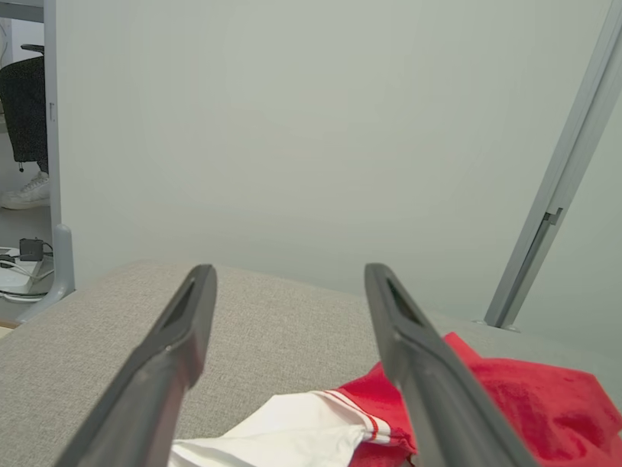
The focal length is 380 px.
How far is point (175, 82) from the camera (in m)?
0.695
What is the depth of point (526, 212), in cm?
69.4
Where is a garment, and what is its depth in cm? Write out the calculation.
Pixel: (21, 76)
Opposite edges: (19, 61), (23, 161)
Apparent size = sqrt((23 - 19)^2 + (161 - 61)^2) = 100 px
Actual size: about 35.8 cm
Depth = focal length * actual size / apparent size = 380 * 35.8 / 100 = 136.0 cm
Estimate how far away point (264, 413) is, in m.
0.243
